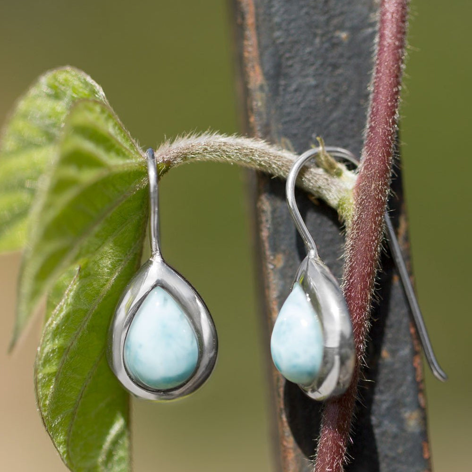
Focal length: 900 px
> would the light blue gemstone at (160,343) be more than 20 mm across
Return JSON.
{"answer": false}
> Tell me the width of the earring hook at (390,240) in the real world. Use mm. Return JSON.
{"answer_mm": 10}
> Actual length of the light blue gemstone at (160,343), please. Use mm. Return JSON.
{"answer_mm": 11}
